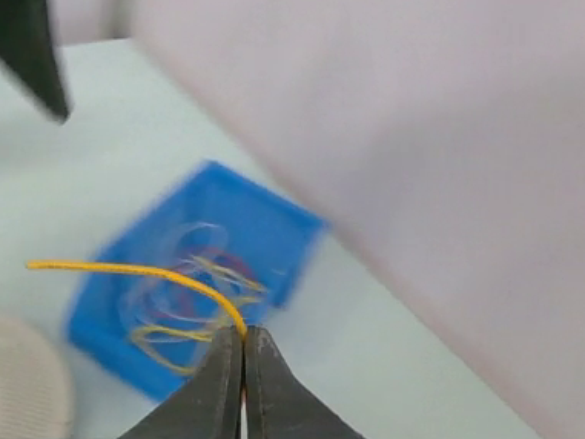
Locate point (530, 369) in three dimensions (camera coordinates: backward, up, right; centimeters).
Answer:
(-65.7, -16.3, 25.8)

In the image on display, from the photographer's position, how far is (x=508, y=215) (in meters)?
0.63

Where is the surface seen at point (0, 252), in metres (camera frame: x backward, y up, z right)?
(-0.628, -0.035, -0.316)

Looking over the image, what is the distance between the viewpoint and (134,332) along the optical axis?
59.2 cm

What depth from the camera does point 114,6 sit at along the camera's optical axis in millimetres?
1035

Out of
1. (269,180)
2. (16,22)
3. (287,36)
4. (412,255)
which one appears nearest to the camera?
(16,22)

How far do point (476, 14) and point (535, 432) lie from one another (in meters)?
0.45

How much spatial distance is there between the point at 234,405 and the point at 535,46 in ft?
1.86

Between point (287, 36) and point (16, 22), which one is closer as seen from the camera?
point (16, 22)

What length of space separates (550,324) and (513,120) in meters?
0.21

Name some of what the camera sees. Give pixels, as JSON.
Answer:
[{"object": "thin yellow-orange strand", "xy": [132, 269]}]

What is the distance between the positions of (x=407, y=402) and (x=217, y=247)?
27.8 cm

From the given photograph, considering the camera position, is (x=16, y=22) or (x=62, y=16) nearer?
(x=16, y=22)

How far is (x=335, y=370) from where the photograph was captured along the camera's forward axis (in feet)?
2.12

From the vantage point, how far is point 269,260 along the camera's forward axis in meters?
0.69

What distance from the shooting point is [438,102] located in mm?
658

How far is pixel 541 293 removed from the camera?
628 millimetres

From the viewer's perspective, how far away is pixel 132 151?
0.82 meters
